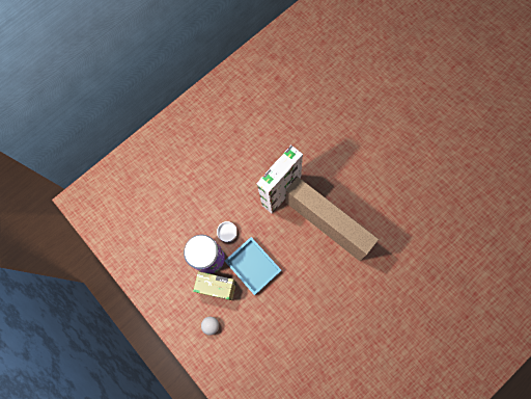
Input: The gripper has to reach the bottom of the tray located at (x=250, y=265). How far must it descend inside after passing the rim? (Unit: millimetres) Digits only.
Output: 16
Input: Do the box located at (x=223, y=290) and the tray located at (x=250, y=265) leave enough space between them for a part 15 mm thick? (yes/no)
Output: No.
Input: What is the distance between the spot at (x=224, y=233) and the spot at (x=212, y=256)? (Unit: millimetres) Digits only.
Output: 126
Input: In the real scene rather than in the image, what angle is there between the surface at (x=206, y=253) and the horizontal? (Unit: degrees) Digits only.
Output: 0
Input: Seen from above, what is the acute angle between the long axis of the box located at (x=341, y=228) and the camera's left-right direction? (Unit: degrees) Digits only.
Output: 40
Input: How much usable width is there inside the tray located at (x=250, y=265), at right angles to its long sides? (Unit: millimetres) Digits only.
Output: 72
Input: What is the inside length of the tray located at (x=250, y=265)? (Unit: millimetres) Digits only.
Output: 94
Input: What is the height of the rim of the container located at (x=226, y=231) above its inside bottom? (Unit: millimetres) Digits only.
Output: 15
